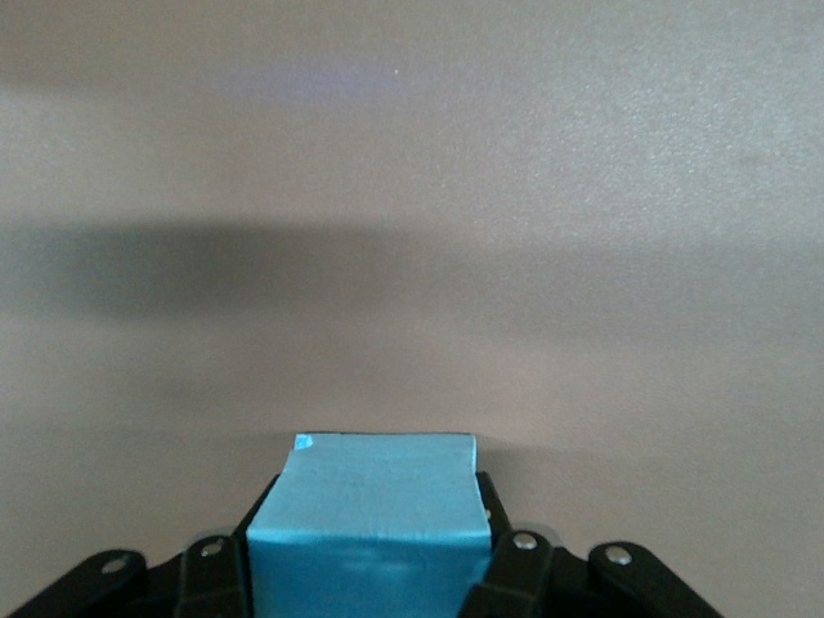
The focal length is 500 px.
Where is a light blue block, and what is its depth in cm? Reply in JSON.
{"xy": [370, 528], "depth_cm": 11.9}
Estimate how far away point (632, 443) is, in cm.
16.7
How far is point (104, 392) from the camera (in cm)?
17.5
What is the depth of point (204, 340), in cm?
16.8
